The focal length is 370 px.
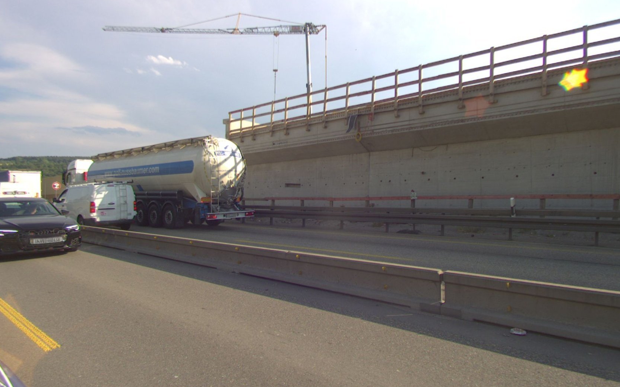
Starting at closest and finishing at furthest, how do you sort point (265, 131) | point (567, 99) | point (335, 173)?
1. point (567, 99)
2. point (335, 173)
3. point (265, 131)

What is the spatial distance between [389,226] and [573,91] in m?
7.72

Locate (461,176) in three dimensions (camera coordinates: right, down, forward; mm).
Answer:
(6284, -685, 15638)

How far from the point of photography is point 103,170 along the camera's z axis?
19973 millimetres

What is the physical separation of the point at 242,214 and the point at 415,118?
817 cm

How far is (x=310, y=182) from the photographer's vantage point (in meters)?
20.9

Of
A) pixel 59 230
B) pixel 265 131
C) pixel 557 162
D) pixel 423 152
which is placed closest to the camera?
pixel 59 230

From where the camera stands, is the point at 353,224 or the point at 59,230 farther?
the point at 353,224

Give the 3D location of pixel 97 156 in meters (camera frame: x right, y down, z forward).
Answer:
(-12.10, -2.07, 20.77)

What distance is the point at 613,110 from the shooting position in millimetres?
11952

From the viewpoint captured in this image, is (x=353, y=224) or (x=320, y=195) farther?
(x=320, y=195)

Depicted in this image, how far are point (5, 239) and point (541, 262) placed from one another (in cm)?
1206

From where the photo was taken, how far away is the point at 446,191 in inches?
632

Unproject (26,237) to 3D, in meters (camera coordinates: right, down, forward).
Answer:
(-7.09, 1.08, 9.08)

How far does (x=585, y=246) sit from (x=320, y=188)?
12.6m

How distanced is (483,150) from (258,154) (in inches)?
482

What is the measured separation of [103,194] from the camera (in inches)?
533

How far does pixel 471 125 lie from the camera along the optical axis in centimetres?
1438

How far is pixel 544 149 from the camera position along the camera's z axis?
1382 centimetres

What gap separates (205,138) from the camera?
561 inches

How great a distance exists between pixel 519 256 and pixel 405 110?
29.8 ft

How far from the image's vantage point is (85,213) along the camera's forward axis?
45.3 feet

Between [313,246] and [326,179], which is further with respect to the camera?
[326,179]
